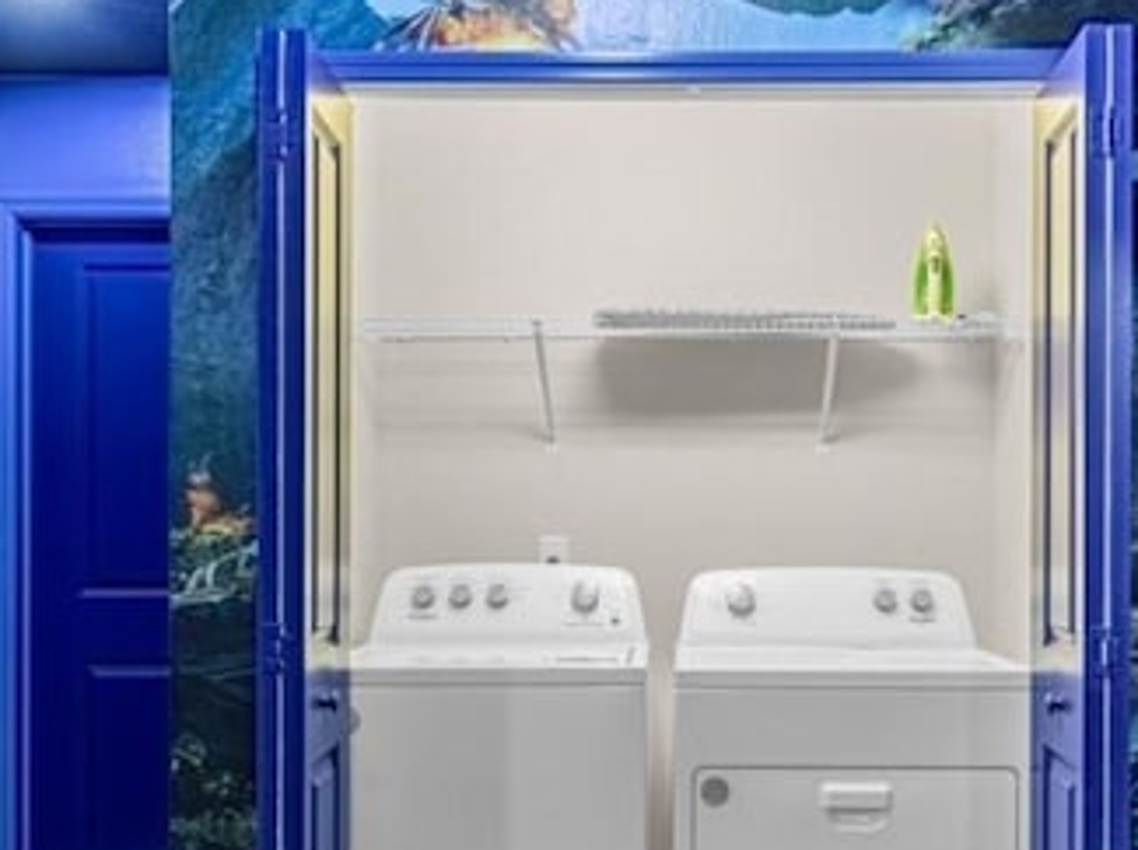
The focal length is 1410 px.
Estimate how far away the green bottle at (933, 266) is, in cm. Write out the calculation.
Edge pixels: (933, 225), (933, 319)
True size: about 21.3 cm
Apparent size = 319 - 225 = 94 px
Distance = focal length * true size / apparent size = 1410 * 21.3 / 94 = 319.5 cm
